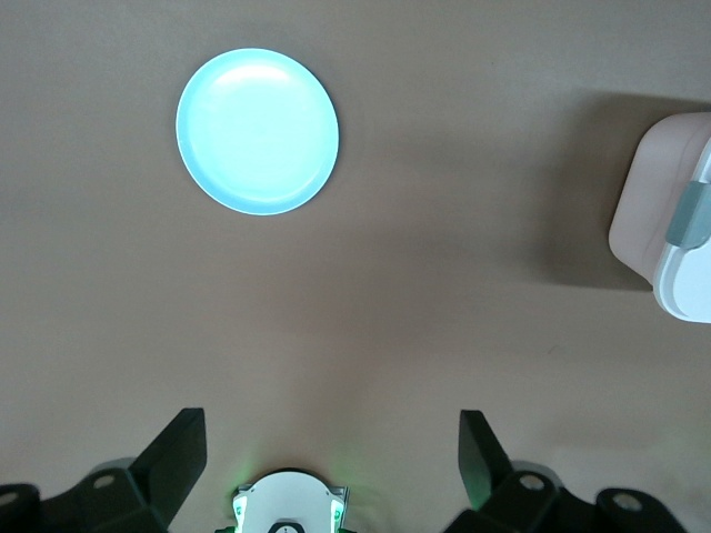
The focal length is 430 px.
Side to side, the width of the light blue plate is about 18 cm.
